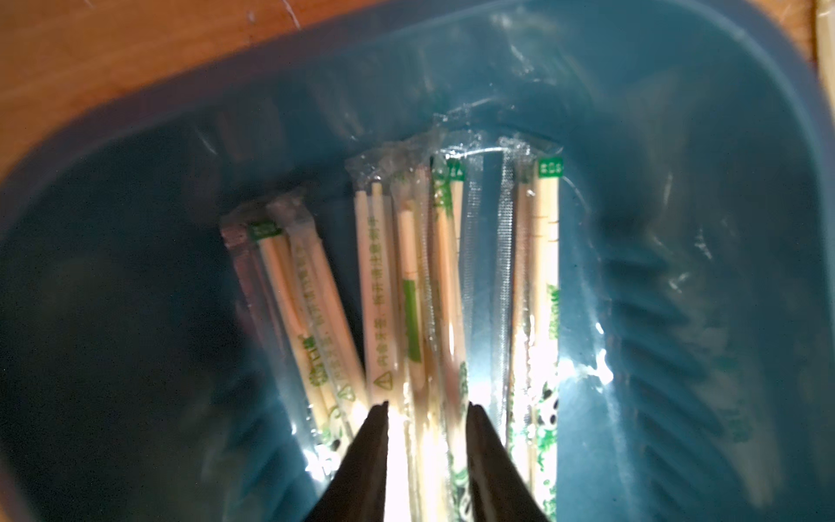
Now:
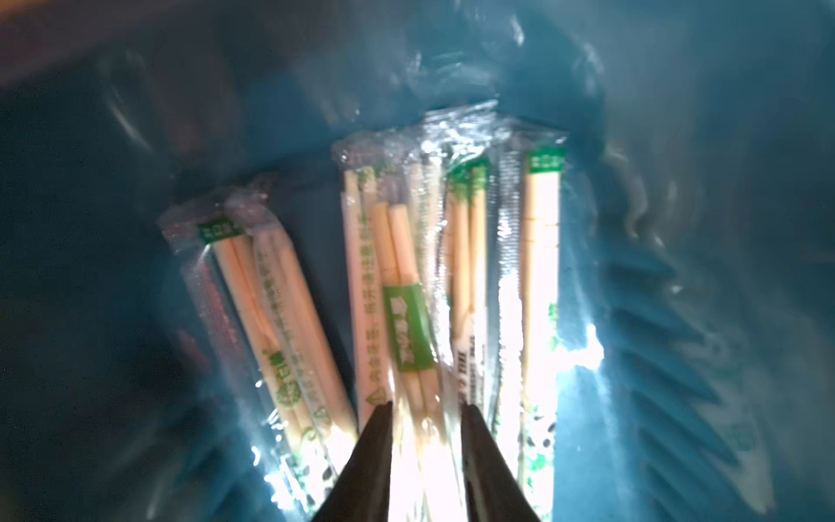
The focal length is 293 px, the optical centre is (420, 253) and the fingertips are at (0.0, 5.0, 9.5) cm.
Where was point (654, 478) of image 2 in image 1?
[654, 461]
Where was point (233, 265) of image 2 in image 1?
[274, 259]
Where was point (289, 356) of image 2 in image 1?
[318, 340]
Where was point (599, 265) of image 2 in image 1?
[601, 262]
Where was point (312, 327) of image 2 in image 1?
[337, 313]
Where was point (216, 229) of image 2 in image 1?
[263, 228]
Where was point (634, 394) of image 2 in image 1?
[634, 380]
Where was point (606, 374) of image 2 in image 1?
[608, 362]
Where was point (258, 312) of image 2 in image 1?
[293, 301]
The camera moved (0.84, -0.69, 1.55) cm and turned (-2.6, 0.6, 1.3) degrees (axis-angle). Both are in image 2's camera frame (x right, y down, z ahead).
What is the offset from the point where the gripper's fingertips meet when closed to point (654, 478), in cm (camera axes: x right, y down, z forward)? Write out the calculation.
Match in image 1: (654, 461)
Lens distortion: small
Without the rotation = (654, 461) rotated by (2.6, -0.6, -1.3) degrees = (647, 435)
Disparity in y = 435 - 478 = -43 px
Pixels from centre = 435 - 253 = 182 px
Depth = (focal length · move down - pixels from centre · move ahead) / disparity = (293 · (-0.69) - 182 · 1.55) / (-43) = (-202.17 - 282.1) / (-43) = -484.27 / (-43) = 11.3 cm
Right of the camera ≈ 9.1 cm
Down from the camera ≈ 8.2 cm
From the fingertips = (right, down, depth) - fingertips = (9.1, 8.2, 11.3) - (0.0, 5.0, 9.5) = (9.1, 3.2, 1.8) cm
Is that point where the fingertips would close? no
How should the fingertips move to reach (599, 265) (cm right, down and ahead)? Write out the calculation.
Match in image 1: (601, 262)
Lens distortion: small
Without the rotation = (601, 262) rotated by (2.6, -0.6, -1.3) degrees = (597, 245)
Disparity in y = 245 - 265 = -20 px
Pixels from centre = 245 - 253 = -8 px
Depth = (focal length · move down - pixels from centre · move ahead) / disparity = (293 · (-0.69) - (-8) · 1.55) / (-20) = (-202.17 - (-12.4)) / (-20) = -189.77 / (-20) = 9.5 cm
Right of the camera = (x - centre x) · depth / focal length = (599 - 420) · 9.5 / 293 = 5.8 cm
Down from the camera = (y - centre y) · depth / focal length = (265 - 253) · 9.5 / 293 = 0.4 cm
From the fingertips = (right, down, depth) - fingertips = (5.8, 0.4, 9.5) - (0.0, 5.0, 9.5) = (5.8, -4.6, 0.0) cm
Is that point where the fingertips would close? no
